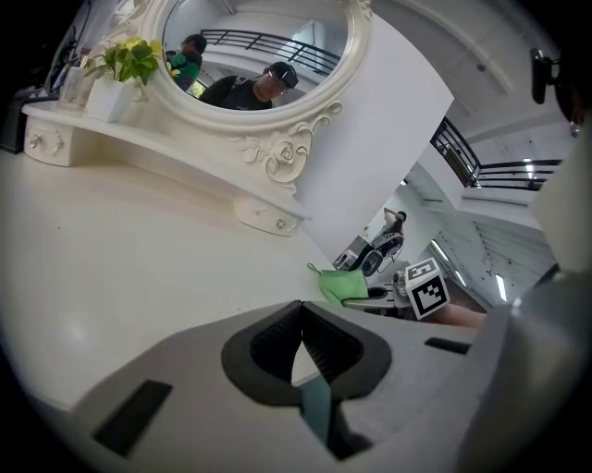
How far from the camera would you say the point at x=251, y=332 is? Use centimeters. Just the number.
6.1

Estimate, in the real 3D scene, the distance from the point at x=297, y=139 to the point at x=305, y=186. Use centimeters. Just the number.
23.8

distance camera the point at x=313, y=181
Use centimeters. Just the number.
56.6

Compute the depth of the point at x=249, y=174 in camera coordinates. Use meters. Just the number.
0.347

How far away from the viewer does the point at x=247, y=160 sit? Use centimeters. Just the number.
32.5

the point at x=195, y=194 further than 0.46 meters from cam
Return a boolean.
false

